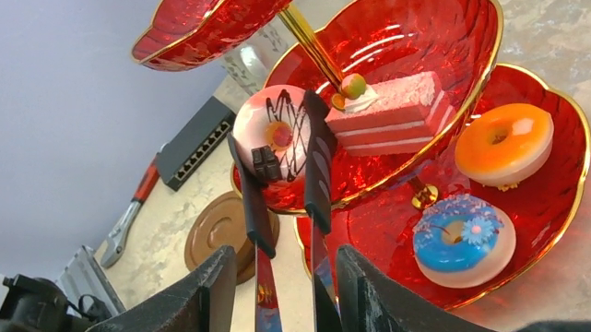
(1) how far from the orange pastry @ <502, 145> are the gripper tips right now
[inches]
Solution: The straight-line distance between the gripper tips and the orange pastry @ <502, 145> is 6.9 inches.
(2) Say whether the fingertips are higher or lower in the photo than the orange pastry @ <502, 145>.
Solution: In the photo, the fingertips appear lower than the orange pastry @ <502, 145>.
